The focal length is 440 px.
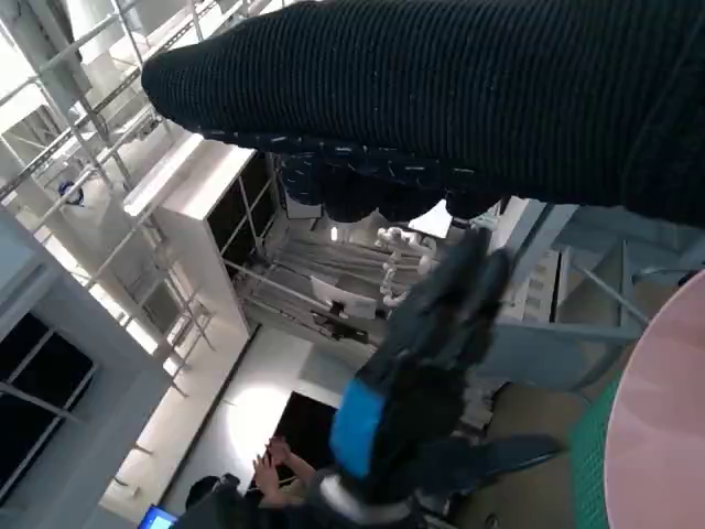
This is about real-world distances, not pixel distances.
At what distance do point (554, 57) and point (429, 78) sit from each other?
0.065 ft

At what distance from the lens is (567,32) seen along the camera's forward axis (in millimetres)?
68

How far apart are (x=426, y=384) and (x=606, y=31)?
0.166 m

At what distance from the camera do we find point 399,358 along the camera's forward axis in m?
0.197

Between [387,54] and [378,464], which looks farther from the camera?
[378,464]

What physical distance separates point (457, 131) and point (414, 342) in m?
0.134

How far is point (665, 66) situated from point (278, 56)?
0.061m

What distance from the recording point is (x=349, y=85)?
0.257ft

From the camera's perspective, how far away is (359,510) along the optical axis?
21.3 cm

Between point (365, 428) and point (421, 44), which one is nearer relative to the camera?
point (421, 44)

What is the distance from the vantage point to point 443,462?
207 mm

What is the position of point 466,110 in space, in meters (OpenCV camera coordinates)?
(0.020, -0.026, 0.075)

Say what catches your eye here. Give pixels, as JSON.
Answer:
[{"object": "person", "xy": [237, 490]}]

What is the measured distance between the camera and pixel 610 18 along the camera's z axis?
0.065 metres

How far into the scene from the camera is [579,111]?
0.070 meters

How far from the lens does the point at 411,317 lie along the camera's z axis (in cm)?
20.2

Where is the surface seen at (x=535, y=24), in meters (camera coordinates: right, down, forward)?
(0.029, -0.038, 0.070)

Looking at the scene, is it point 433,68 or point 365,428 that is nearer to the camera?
point 433,68
